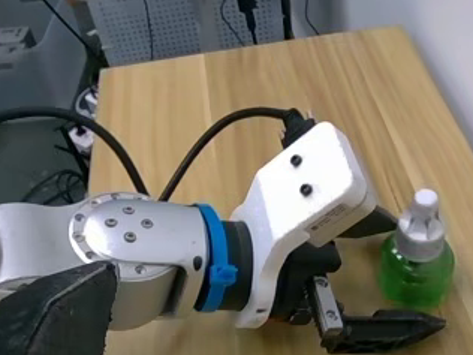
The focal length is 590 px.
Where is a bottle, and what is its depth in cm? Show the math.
Location: (418, 261)
Opposite edges: (382, 249), (451, 249)
Apparent span = 451 - 382 = 69 px
Physical span ≈ 3.8 cm
Depth = focal length * physical span / apparent span = 590 * 3.8 / 69 = 32.5 cm
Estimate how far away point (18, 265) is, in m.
0.25
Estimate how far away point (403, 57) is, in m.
0.54
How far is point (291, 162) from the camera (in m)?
0.29
